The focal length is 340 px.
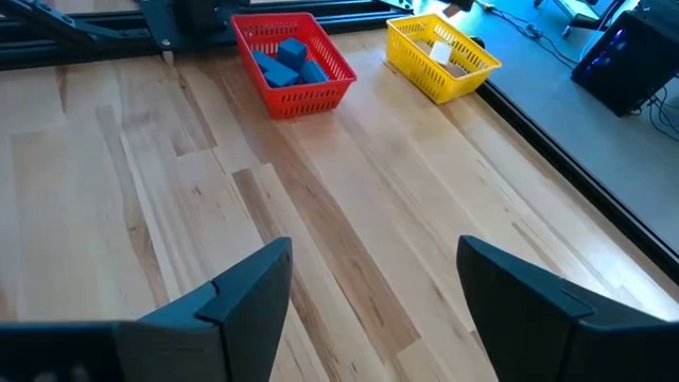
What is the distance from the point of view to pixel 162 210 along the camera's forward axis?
12.57 inches

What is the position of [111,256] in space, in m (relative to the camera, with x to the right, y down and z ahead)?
(-0.195, 0.053, 0.285)

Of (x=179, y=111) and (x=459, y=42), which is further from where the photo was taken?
(x=459, y=42)

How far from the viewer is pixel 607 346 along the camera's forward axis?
0.170 ft

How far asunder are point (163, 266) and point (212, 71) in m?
0.274

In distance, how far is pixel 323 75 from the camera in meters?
0.448

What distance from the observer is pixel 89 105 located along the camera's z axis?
1.231 feet

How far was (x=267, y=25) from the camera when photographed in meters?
0.466

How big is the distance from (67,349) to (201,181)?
333mm

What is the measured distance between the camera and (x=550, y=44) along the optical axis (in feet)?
9.367

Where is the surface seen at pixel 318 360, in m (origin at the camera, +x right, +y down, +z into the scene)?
(-0.021, 0.132, 0.270)

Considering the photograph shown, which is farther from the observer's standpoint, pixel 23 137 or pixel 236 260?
pixel 23 137

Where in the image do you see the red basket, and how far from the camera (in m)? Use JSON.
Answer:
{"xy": [292, 58], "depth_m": 0.461}

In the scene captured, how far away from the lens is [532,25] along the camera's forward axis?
2.980 meters

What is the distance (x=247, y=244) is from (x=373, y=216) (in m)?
0.131

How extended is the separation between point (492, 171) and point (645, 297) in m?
0.214

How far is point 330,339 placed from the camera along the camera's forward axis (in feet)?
0.926

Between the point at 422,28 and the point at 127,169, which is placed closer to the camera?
the point at 127,169
